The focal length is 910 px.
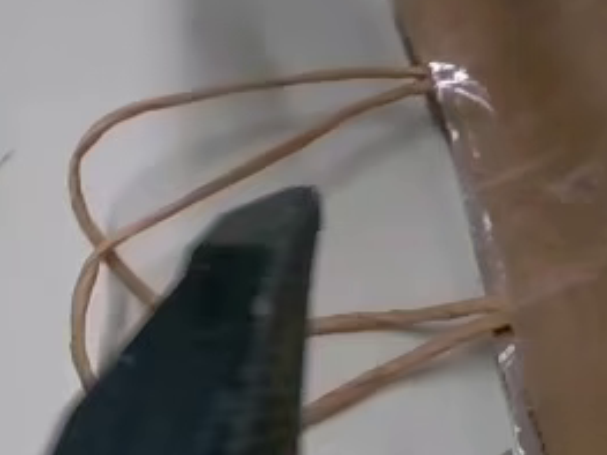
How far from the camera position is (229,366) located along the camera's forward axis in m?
0.070

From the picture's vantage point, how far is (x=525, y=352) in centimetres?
19.5

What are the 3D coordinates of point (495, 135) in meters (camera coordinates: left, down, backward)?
(-0.048, -0.023, -0.224)

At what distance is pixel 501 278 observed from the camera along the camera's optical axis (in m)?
0.209

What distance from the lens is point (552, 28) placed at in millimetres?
213

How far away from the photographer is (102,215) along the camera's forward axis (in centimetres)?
24.2

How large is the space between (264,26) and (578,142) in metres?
0.118

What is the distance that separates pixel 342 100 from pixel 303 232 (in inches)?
6.87

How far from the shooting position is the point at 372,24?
10.99 inches

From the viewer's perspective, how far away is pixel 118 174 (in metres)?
0.249

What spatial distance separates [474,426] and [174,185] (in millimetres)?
100

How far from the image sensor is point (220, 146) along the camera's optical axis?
9.95 inches

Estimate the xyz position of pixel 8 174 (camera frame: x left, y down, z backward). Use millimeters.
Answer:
(79, -15, -253)

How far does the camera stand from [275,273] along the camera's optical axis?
0.267 ft

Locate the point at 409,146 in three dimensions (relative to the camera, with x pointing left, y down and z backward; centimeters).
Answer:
(-3.0, -2.3, -25.1)
